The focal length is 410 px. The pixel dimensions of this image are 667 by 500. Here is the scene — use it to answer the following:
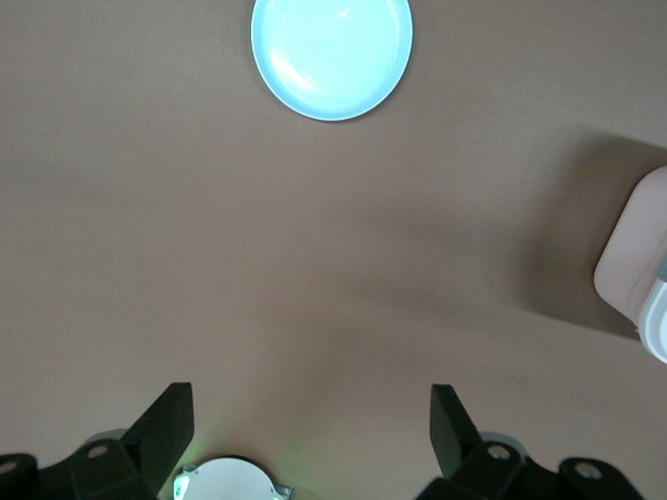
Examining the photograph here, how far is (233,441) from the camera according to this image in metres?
0.65

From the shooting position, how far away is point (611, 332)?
59.1cm

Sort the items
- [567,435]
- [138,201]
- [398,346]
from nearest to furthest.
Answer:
[138,201]
[398,346]
[567,435]

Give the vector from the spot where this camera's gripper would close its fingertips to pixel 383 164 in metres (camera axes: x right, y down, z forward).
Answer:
(0.070, -0.179, 0.357)

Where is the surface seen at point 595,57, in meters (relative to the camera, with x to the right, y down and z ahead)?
(0.313, -0.238, 0.484)

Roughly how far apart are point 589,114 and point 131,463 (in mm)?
592

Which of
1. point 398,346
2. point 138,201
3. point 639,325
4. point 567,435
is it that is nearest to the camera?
point 639,325

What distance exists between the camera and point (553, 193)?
0.53 metres

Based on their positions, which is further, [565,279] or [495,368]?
[495,368]

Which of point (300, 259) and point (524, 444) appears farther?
point (524, 444)

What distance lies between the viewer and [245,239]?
55.1cm

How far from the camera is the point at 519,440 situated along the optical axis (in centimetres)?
64.8

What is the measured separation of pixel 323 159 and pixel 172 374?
395 mm

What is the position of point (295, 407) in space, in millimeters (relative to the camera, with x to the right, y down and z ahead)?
(-65, 240, 630)

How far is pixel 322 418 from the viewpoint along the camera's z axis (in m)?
0.64

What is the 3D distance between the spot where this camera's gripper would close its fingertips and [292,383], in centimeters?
47.6

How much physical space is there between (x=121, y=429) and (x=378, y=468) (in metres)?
0.42

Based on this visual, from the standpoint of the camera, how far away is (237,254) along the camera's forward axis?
55.7cm

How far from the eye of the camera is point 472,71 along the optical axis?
0.49 m

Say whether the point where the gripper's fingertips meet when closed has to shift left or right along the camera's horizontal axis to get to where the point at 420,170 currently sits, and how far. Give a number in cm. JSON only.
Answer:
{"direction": "right", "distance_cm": 11.9}

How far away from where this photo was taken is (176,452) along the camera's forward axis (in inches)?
5.39

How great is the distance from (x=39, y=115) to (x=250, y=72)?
0.27m

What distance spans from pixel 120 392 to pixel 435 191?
1.838ft

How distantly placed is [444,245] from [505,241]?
84 mm

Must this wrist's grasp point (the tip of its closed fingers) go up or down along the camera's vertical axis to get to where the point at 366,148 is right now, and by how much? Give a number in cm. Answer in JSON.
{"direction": "up", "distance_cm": 19.8}

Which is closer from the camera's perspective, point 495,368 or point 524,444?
point 495,368

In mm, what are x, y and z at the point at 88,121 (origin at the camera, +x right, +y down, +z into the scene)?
(-314, -168, 506)
